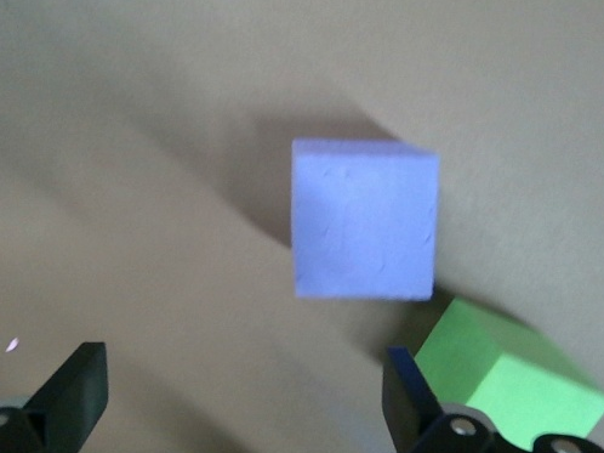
<question>does the gripper need to shift right to line up with the purple block seen at (364, 193)</question>
<answer>yes</answer>
<question>Is the green block seen at (480, 360) beyond where the jaws end up after a 8 cm advance along their pointing direction?</question>
<answer>no</answer>
<question>What is the remaining forward travel for the fingers to reach the purple block seen at (364, 193) (centimeters)? Leave out the unit.</question>
<answer>3.0</answer>
<question>Sideways move to line up with the green block seen at (480, 360), please. Answer in centimeters. Leave out the unit. Count right as positive.</question>
<answer>+10.5</answer>
<question>wrist view, how much up or down to line the jaws with the purple block seen at (364, 193) (centimeters)? Leave out the unit. Count down as positive.</question>
<answer>-5.9</answer>
